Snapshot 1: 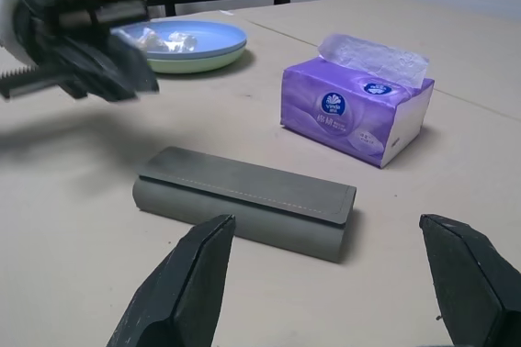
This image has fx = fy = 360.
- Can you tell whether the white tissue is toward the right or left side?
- Right.
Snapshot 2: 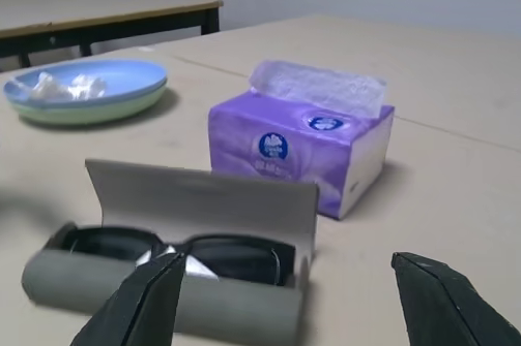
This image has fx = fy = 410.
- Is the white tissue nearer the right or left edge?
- Right.
